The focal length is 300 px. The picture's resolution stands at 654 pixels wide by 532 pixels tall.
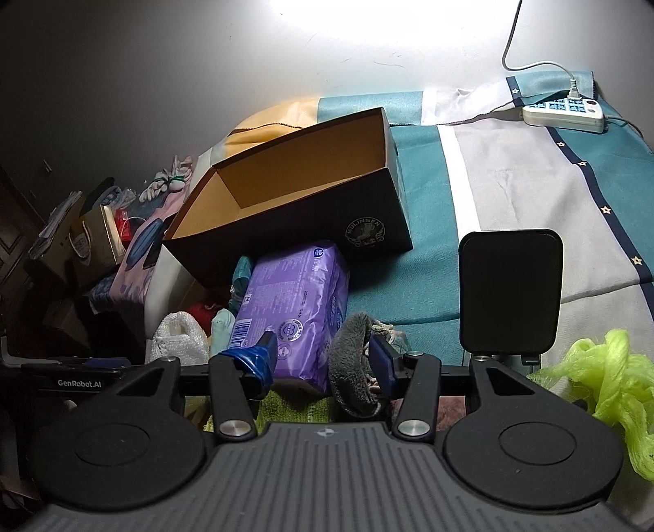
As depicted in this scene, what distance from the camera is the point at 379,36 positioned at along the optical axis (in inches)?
19.52

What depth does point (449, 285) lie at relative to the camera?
296 millimetres

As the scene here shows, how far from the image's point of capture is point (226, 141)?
644 millimetres

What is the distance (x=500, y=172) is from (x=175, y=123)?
873mm

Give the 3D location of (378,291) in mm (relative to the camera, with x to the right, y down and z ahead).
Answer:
(55, 28, 328)

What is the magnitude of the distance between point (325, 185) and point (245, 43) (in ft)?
1.405

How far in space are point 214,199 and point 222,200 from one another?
22 millimetres

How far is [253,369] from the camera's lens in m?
0.090

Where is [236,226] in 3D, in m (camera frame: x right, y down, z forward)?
(-0.100, -0.043, 0.323)

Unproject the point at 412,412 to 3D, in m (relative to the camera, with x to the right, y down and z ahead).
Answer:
(0.019, 0.033, 0.062)

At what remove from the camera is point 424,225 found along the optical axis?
36.8 cm

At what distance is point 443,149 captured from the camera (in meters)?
0.455

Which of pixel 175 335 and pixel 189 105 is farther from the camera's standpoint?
pixel 189 105

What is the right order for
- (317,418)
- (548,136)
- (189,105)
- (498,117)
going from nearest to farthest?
1. (317,418)
2. (548,136)
3. (498,117)
4. (189,105)

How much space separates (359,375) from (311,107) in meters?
0.618

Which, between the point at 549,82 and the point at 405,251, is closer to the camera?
the point at 405,251

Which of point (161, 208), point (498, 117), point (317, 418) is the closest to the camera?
point (317, 418)

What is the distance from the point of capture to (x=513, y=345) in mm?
172

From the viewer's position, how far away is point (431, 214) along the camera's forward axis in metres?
0.377

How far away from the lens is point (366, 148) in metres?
0.466

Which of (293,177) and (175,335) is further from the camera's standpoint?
(293,177)

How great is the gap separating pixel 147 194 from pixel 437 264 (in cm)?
93.0

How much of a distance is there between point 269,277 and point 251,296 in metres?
0.028
